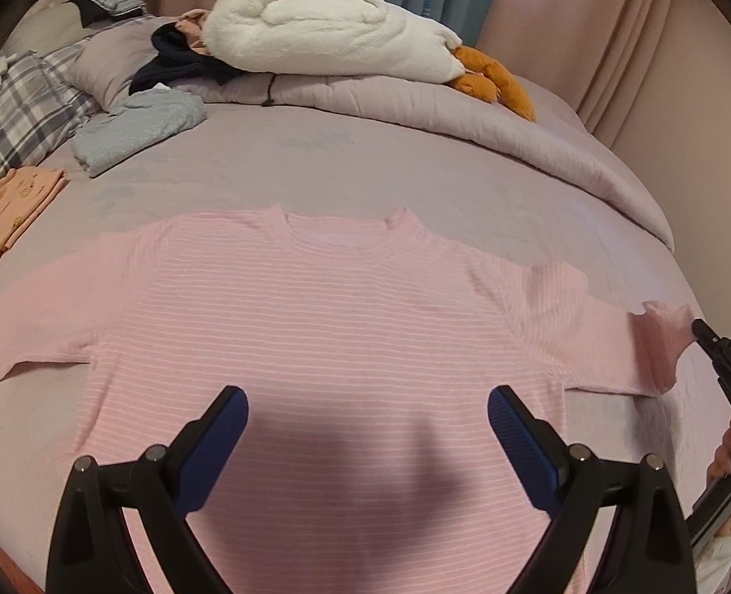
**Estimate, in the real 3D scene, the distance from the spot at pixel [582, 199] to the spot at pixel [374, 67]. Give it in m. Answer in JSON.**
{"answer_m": 0.485}

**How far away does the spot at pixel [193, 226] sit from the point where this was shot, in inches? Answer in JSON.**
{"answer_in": 9.9}

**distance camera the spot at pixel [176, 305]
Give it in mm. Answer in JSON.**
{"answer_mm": 199}

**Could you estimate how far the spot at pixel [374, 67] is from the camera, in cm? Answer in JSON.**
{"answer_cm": 43.3}

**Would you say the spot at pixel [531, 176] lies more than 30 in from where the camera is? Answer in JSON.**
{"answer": false}

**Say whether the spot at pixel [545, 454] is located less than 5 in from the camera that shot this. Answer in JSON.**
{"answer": true}

